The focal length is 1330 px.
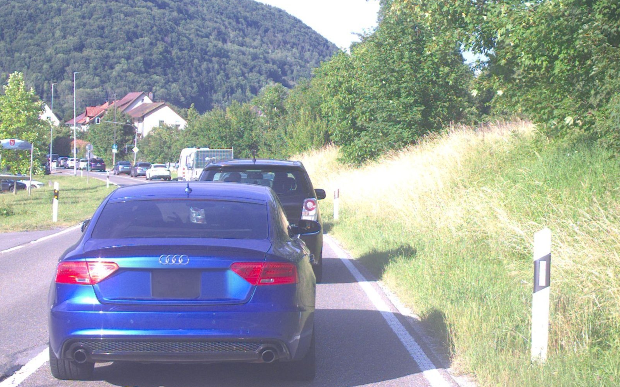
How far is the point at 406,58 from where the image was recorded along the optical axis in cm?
5695

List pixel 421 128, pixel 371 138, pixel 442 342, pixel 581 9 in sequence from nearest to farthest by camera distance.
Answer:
pixel 442 342 → pixel 581 9 → pixel 421 128 → pixel 371 138

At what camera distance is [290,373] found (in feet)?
29.5

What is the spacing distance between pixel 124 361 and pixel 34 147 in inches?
2863

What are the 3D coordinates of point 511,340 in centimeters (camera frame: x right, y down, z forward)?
(163, 118, 1077)

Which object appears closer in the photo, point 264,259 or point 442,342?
point 264,259

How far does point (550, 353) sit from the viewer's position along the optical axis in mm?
9895

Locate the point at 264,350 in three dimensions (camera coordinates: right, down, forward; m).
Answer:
(-0.28, 0.98, 8.33)

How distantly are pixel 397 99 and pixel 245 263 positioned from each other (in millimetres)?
49062

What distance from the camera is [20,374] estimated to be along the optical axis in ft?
31.2

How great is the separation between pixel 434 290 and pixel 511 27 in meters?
9.85

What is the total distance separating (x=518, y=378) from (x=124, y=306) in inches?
105

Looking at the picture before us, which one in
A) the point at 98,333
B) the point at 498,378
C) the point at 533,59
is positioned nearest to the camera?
the point at 98,333

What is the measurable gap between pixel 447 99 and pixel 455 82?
3.26 feet

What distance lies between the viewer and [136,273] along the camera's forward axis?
834 cm

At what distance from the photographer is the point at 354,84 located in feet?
208

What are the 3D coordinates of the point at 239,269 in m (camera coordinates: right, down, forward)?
(-0.44, 0.48, 8.36)

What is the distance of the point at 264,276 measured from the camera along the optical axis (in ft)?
27.5

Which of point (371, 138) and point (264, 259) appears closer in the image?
point (264, 259)

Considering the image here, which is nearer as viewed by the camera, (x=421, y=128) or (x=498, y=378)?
(x=498, y=378)

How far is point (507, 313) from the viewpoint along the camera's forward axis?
11950 millimetres

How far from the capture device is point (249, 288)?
329 inches

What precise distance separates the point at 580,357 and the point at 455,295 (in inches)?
173
